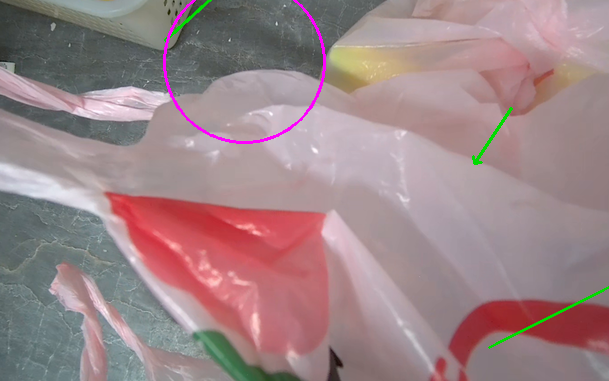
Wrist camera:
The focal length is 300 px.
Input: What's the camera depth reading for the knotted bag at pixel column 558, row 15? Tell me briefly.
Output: Roughly 16.3 centimetres from the viewpoint.
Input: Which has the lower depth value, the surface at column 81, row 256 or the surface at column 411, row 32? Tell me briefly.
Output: The surface at column 411, row 32 is closest.
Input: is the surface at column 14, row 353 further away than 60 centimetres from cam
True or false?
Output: False.
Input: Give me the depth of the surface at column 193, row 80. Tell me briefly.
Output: Roughly 34.3 centimetres.
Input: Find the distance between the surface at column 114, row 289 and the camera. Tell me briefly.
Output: I'd say 30.7 centimetres.
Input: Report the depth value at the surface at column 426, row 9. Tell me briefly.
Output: 19.8 centimetres, roughly.
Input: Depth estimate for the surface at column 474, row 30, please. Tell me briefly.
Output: 17.0 centimetres.
